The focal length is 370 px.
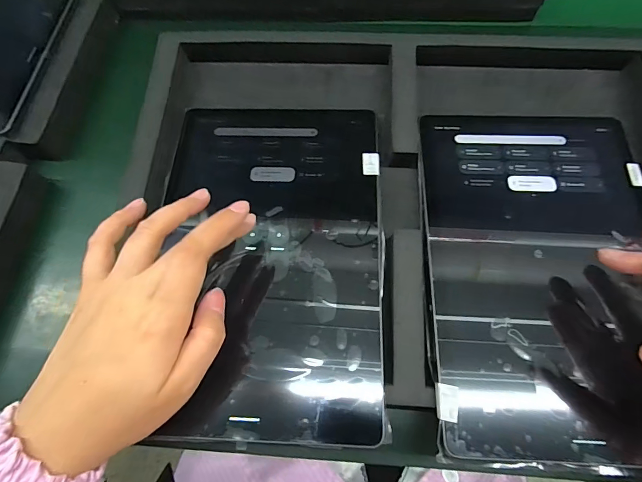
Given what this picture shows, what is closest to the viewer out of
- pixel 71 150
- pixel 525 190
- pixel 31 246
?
pixel 525 190

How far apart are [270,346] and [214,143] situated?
176mm

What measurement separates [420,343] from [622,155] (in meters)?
0.223

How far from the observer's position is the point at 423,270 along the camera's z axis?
259 millimetres

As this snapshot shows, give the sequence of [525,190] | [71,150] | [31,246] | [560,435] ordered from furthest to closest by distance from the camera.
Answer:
[71,150]
[31,246]
[525,190]
[560,435]

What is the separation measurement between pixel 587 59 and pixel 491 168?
17.0 centimetres

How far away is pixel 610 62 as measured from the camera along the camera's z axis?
335 mm

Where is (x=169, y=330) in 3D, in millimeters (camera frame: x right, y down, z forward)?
(-76, 45, 187)

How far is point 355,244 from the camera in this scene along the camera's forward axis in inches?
10.59

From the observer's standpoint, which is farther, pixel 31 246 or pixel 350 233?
pixel 31 246

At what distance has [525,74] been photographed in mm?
333

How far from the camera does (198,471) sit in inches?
15.55

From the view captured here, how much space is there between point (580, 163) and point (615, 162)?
2.8cm

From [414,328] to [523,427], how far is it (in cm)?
8.3

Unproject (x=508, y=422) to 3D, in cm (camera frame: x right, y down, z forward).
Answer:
(11.1, 10.7, 22.1)

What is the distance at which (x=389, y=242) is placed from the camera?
269mm

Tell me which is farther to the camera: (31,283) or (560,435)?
(31,283)

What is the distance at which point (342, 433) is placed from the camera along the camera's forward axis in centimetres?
21.7

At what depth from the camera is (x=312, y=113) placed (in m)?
0.328

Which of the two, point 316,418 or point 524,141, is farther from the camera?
point 524,141

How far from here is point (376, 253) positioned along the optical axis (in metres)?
0.265

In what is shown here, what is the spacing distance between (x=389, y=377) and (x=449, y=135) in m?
0.199

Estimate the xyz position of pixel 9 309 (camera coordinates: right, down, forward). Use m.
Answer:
(-0.253, 0.055, 0.302)
